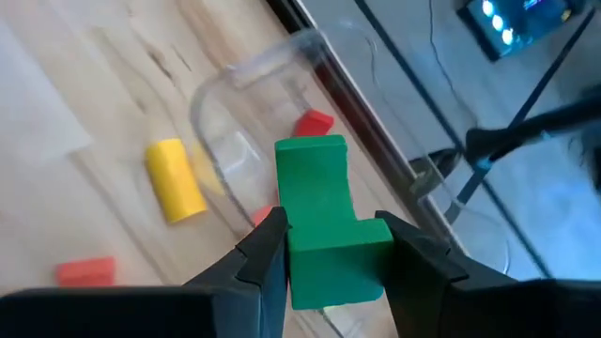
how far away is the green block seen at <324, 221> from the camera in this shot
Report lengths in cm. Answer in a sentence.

The camera sees the green block seen at <324, 221> at a depth of 9.7cm.

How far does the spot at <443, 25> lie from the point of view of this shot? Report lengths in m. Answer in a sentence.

The z-distance from the camera to the spot at <443, 25> is 1.982m.

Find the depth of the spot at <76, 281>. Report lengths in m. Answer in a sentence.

The camera is separated from the spot at <76, 281> by 0.186m.

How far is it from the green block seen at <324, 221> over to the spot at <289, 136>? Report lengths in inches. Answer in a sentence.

As the crow flies, the green block seen at <324, 221> to the spot at <289, 136> is 8.7in.

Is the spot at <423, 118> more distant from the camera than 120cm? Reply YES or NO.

YES

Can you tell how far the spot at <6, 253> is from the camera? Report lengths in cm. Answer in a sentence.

The spot at <6, 253> is at a depth of 19.5cm.

